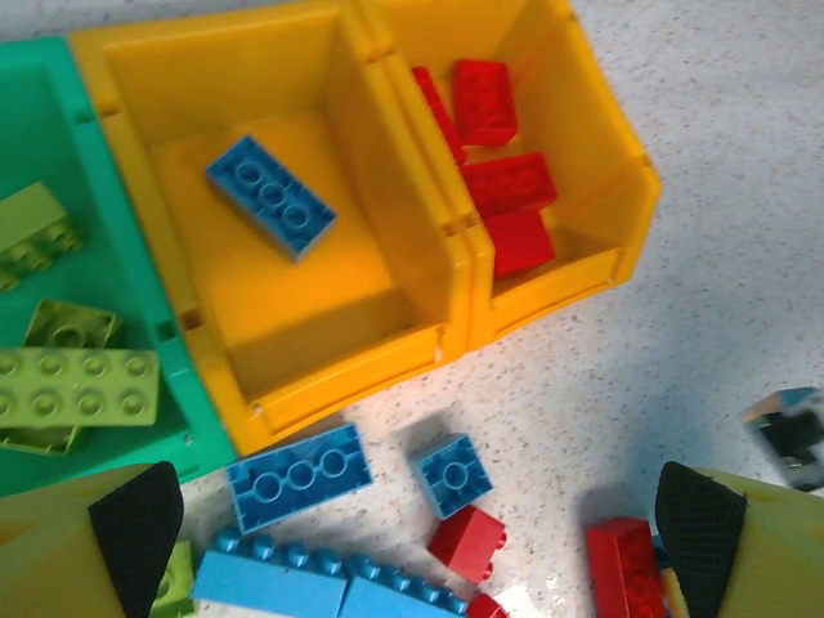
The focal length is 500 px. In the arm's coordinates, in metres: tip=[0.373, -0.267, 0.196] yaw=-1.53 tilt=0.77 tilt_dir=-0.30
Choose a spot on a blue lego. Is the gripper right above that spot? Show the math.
Blue lego: at (451, 473)
Spot straight below the gripper: (315, 454)
Error right in the picture ~ 0.072 m
Error up in the picture ~ -0.009 m
Picture right, in the arm's axes = (cos(yaw), sin(yaw)) = (cos(-1.53), sin(-1.53)) = (0.041, -0.999)
Picture up, in the arm's axes = (-sin(yaw), cos(yaw)) = (0.999, 0.041)
Move = error right * picture right + error up * picture up = 0.072 * (0.041, -0.999) + (-0.009) * (0.999, 0.041) = (-0.006, -0.072) m
Target = tip + move = (0.373, -0.267) + (-0.006, -0.072) = (0.367, -0.339) m
Distance to move = sqrt((-0.006)**2 + (-0.072)**2) = 0.072 m
Lined up (within 0.02 m)? 0.072 >= 0.02, so no
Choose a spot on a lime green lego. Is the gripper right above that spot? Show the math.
Lime green lego: at (53, 386)
Spot straight below the gripper: (315, 454)
Error right in the picture ~ -0.110 m
Error up in the picture ~ 0.028 m
Picture right, in the arm's axes = (cos(yaw), sin(yaw)) = (cos(-1.53), sin(-1.53)) = (0.041, -0.999)
Picture up, in the arm's axes = (-sin(yaw), cos(yaw)) = (0.999, 0.041)
Move = error right * picture right + error up * picture up = -0.110 * (0.041, -0.999) + 0.028 * (0.999, 0.041) = (0.023, 0.111) m
Target = tip + move = (0.373, -0.267) + (0.023, 0.111) = (0.396, -0.156) m
Distance to move = sqrt(0.023**2 + 0.111**2) = 0.113 m
Lined up (within 0.02 m)? 0.113 >= 0.02, so no
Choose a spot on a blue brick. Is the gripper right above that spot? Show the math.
Blue brick: at (290, 213)
Spot straight below the gripper: (315, 454)
Error right in the picture ~ -0.020 m
Error up in the picture ~ 0.122 m
Picture right, in the arm's axes = (cos(yaw), sin(yaw)) = (cos(-1.53), sin(-1.53)) = (0.041, -0.999)
Picture up, in the arm's axes = (-sin(yaw), cos(yaw)) = (0.999, 0.041)
Move = error right * picture right + error up * picture up = -0.020 * (0.041, -0.999) + 0.122 * (0.999, 0.041) = (0.121, 0.025) m
Target = tip + move = (0.373, -0.267) + (0.121, 0.025) = (0.494, -0.242) m
Distance to move = sqrt(0.121**2 + 0.025**2) = 0.124 m
Lined up (within 0.02 m)? 0.124 >= 0.02, so no
